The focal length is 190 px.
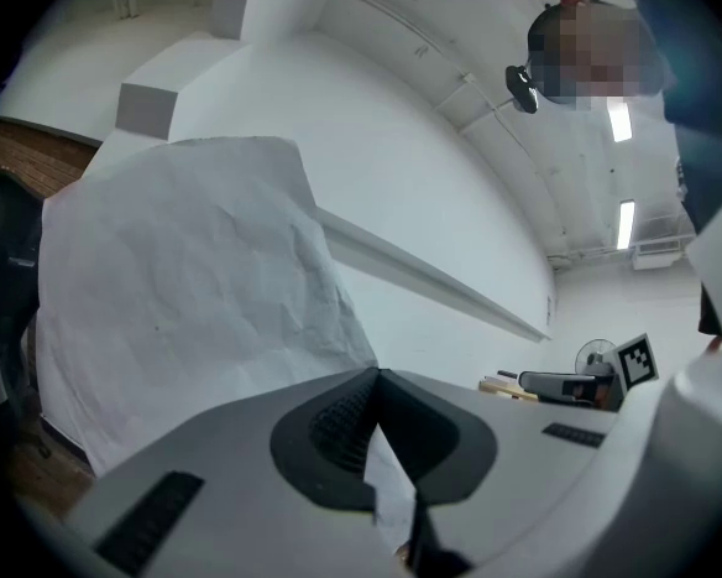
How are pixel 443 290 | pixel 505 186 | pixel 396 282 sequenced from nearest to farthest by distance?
pixel 396 282, pixel 443 290, pixel 505 186

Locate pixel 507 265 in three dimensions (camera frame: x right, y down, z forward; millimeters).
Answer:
(1501, -231, 1590)

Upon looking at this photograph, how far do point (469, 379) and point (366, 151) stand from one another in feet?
6.334

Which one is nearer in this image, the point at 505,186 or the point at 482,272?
the point at 482,272

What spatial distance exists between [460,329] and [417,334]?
49.7cm

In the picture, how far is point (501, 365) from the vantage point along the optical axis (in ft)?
5.797

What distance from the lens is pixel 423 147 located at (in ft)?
3.598

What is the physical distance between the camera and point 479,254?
132.1cm

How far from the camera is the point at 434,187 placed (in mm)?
1110

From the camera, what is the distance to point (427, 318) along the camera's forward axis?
48.55 inches

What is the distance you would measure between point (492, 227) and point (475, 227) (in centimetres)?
37.1

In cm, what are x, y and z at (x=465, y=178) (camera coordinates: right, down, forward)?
(90.0, -95.7, 132.7)

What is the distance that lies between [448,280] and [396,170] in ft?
2.610

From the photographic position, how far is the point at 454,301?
4.516 ft

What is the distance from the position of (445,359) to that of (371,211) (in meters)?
1.188

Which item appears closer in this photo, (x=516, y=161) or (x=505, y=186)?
(x=516, y=161)

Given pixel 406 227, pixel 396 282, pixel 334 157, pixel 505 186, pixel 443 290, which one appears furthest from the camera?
pixel 505 186

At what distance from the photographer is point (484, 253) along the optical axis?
1363 mm

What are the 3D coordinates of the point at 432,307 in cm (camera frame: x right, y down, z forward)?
(50.0, 13.4, 125.8)

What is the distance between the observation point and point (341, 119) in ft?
2.648

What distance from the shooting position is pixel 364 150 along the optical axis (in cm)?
86.5

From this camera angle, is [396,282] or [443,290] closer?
[396,282]

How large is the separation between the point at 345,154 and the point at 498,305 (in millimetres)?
1693
